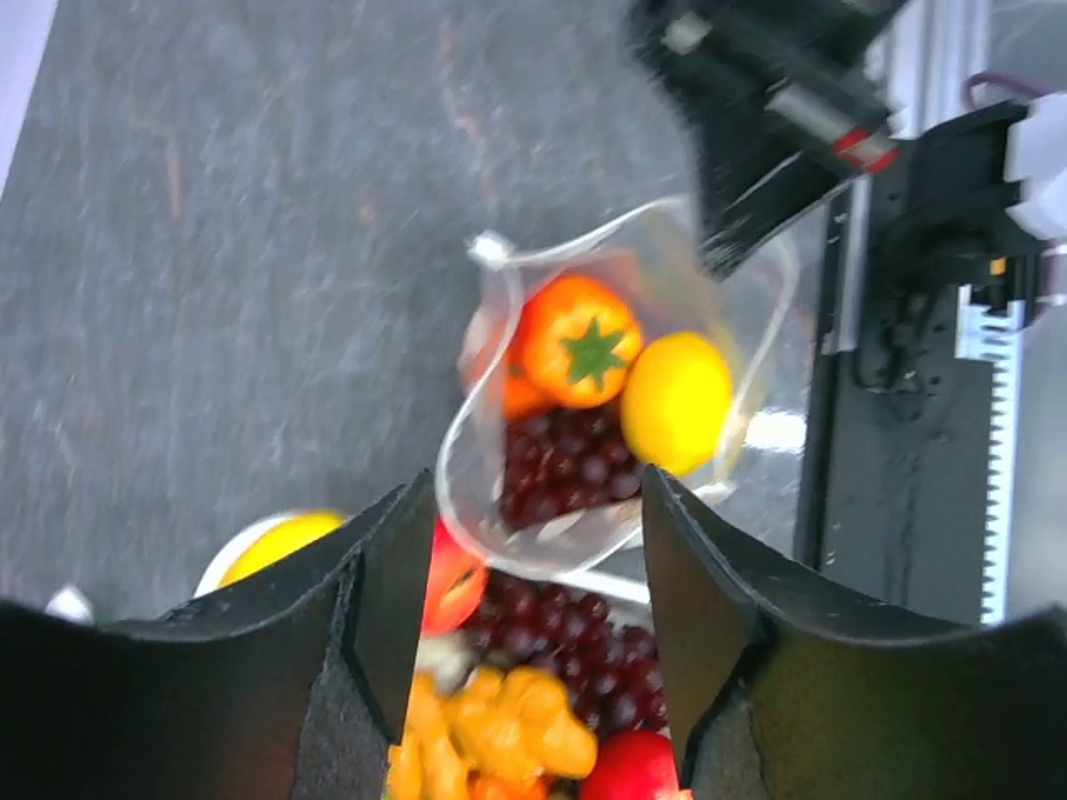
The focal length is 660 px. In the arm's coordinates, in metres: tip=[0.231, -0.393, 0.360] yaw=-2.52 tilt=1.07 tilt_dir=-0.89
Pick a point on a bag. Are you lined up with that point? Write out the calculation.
Bag: at (664, 290)
Where the gripper would land, going straight down: (581, 510)
Error right in the picture ≈ 0.049 m
Error up in the picture ≈ 0.120 m
Picture right, in the arm's axes = (cos(yaw), sin(yaw)) = (cos(-2.52), sin(-2.52)) = (-0.813, -0.582)
Picture up, in the arm's axes = (-sin(yaw), cos(yaw)) = (0.582, -0.813)
Move = error right · picture right + error up · picture up = 0.049 · (-0.813, -0.582) + 0.120 · (0.582, -0.813) = (0.030, -0.126) m
Target = tip + move = (0.231, -0.393) + (0.030, -0.126) = (0.261, -0.519) m
Length of the move = √(0.030² + (-0.126)²) = 0.130 m
Lined up (within 0.02 m)? 0.130 ≥ 0.02, so no
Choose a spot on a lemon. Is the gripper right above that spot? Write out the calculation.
Lemon: at (679, 387)
Where the gripper would land, going straight down: (581, 510)
Error right in the picture ≈ 0.058 m
Error up in the picture ≈ 0.068 m
Picture right, in the arm's axes = (cos(yaw), sin(yaw)) = (cos(-2.52), sin(-2.52)) = (-0.813, -0.582)
Picture up, in the arm's axes = (-sin(yaw), cos(yaw)) = (0.582, -0.813)
Move = error right · picture right + error up · picture up = 0.058 · (-0.813, -0.582) + 0.068 · (0.582, -0.813) = (-0.008, -0.089) m
Target = tip + move = (0.231, -0.393) + (-0.008, -0.089) = (0.223, -0.482) m
Length of the move = √((-0.008)² + (-0.089)²) = 0.089 m
Lined up (within 0.02 m)? 0.089 ≥ 0.02, so no
